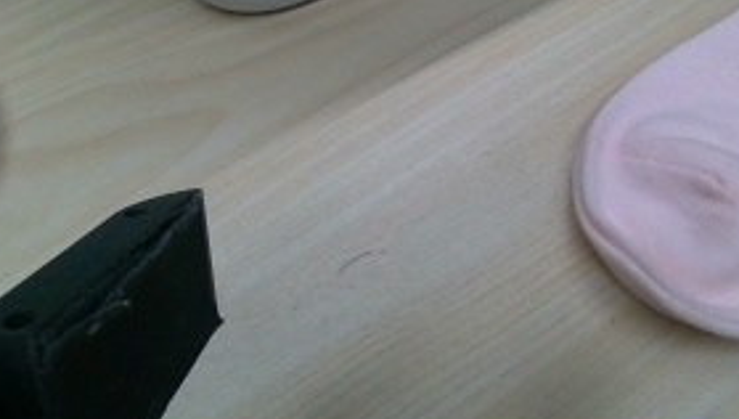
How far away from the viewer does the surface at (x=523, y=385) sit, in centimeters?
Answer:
12.5 cm
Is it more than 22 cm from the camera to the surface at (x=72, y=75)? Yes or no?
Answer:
no
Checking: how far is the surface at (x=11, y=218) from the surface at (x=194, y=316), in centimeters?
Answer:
9.2 cm
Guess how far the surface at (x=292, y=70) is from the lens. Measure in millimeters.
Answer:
170 mm
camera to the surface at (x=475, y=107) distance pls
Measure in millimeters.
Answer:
160 mm
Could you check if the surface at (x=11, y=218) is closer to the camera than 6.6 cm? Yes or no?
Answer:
no
